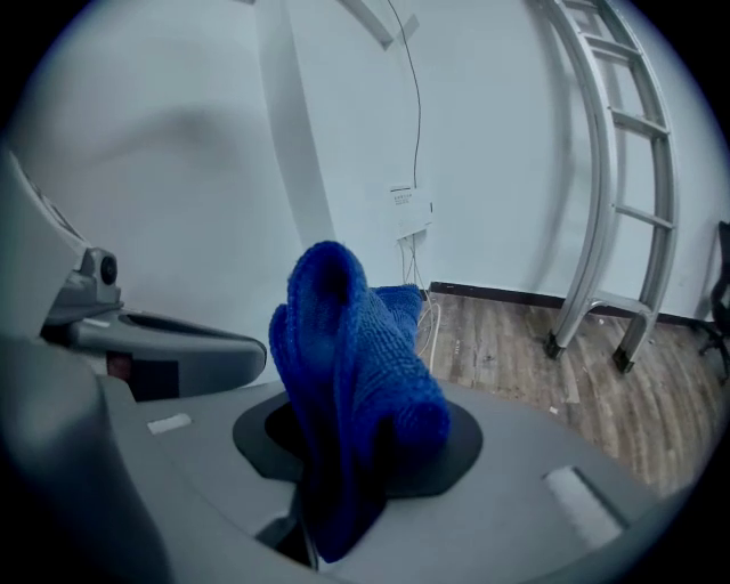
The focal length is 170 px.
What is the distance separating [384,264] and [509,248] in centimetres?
75.5

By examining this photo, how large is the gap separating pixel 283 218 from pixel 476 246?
0.966 metres

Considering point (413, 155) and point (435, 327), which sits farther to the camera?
point (435, 327)

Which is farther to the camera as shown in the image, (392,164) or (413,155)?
(413,155)

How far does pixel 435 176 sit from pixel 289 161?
2.566 feet

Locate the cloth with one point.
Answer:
(354, 376)

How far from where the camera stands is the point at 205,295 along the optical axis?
24.3 centimetres

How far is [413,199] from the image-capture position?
0.661m

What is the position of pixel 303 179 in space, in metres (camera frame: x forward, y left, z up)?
(0.312, 0.125, 0.227)

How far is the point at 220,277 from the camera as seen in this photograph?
0.866ft

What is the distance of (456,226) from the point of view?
865 millimetres

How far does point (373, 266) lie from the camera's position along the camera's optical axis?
51.6 centimetres

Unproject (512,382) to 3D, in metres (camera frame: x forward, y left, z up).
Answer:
(0.521, -0.603, -0.383)

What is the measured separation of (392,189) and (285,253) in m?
0.452

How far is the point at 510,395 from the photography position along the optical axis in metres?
0.484

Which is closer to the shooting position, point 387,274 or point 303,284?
point 303,284

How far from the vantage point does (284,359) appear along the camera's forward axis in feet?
0.197

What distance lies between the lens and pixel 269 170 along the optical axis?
29.9cm
